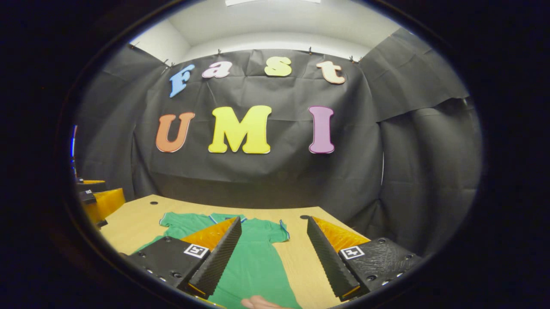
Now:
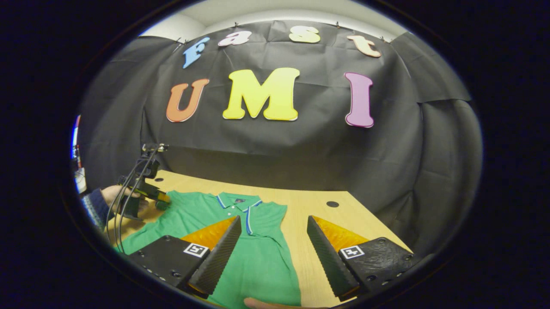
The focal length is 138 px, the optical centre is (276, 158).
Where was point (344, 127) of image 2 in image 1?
[308, 155]
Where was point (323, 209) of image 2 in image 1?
[297, 222]
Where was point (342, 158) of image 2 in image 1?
[309, 180]
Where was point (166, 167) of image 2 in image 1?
[157, 192]
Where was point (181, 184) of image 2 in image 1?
[175, 207]
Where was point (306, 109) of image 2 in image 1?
[277, 142]
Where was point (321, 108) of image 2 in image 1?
[289, 141]
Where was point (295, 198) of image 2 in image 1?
[274, 215]
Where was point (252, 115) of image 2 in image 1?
[233, 149]
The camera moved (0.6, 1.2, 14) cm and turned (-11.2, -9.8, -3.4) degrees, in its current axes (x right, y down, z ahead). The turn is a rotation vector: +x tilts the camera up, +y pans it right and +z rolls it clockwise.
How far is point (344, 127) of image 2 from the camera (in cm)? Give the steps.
In image 1: (308, 155)
Lens distortion: too large to triangulate
Depth ≈ 53.6 cm
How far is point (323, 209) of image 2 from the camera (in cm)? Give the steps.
In image 1: (297, 222)
Lens distortion: too large to triangulate
Depth ≈ 45.7 cm
